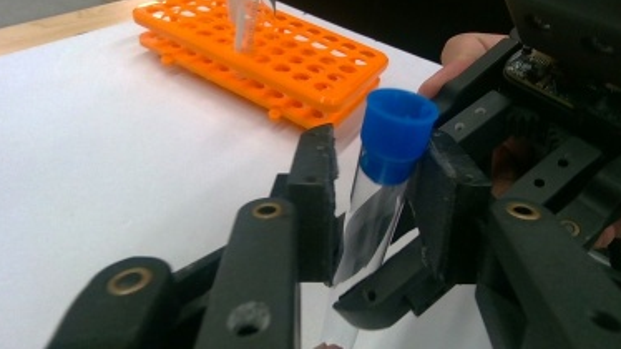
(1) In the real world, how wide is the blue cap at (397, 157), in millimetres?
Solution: about 17 mm
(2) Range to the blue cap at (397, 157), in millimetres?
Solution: about 90 mm
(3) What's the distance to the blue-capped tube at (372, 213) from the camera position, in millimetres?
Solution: about 104 mm
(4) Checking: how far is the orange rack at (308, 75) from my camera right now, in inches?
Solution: about 12.5 in
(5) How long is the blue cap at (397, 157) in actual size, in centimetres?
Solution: about 2.4 cm
